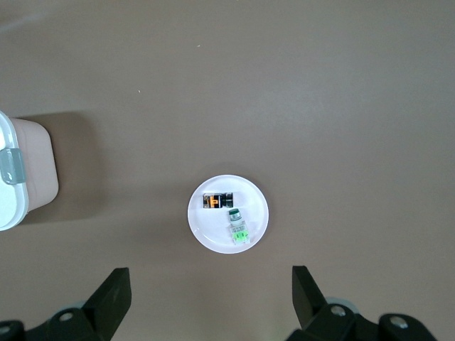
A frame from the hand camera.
Measured only along the gripper's pointing direction, how far away from the fingertips is the orange switch at 218,201 (mm)? Roughly is fine.
=> 439 mm.
